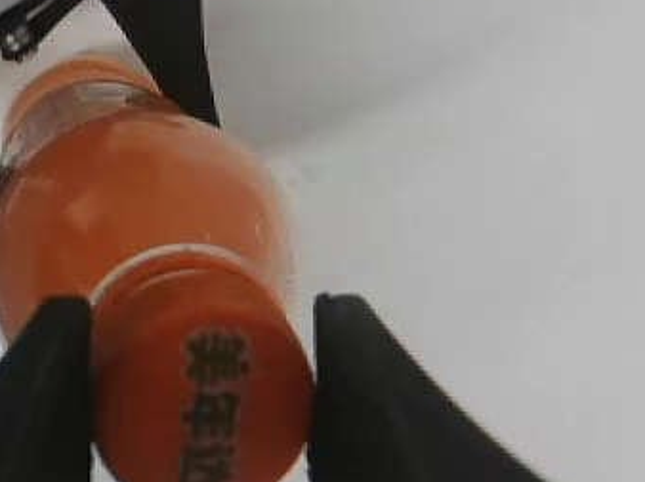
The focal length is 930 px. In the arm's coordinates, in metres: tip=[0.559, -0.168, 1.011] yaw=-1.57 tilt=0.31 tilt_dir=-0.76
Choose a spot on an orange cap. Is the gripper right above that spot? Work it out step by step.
Orange cap: pixel (199, 374)
Going straight down, the gripper lands at: (205, 375)
Offset right in the image ≈ -0.004 m
Offset up in the image ≈ 0.006 m
Image right, in the arm's axes = (cos(yaw), sin(yaw)) = (cos(-1.57), sin(-1.57)) = (0.001, -1.000)
Image up, in the arm's axes = (-sin(yaw), cos(yaw)) = (1.000, 0.001)
Move = offset right × image right + offset up × image up = -0.004 × (0.001, -1.000) + 0.006 × (1.000, 0.001) = (0.006, 0.004) m
Goal = tip + move = (0.559, -0.168) + (0.006, 0.004) = (0.565, -0.164) m
Length of the move = √(0.006² + 0.004²) = 0.007 m
Lined up (within 0.02 m)? 0.007 < 0.02, so yes
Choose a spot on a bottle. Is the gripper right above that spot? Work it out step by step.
Bottle: pixel (130, 208)
Going straight down, the gripper lands at: (205, 375)
Offset right in the image ≈ -0.005 m
Offset up in the image ≈ 0.017 m
Image right, in the arm's axes = (cos(yaw), sin(yaw)) = (cos(-1.57), sin(-1.57)) = (0.001, -1.000)
Image up, in the arm's axes = (-sin(yaw), cos(yaw)) = (1.000, 0.001)
Move = offset right × image right + offset up × image up = -0.005 × (0.001, -1.000) + 0.017 × (1.000, 0.001) = (0.017, 0.005) m
Goal = tip + move = (0.559, -0.168) + (0.017, 0.005) = (0.576, -0.163) m
Length of the move = √(0.017² + 0.005²) = 0.018 m
Lined up (within 0.02 m)? 0.018 < 0.02, so yes
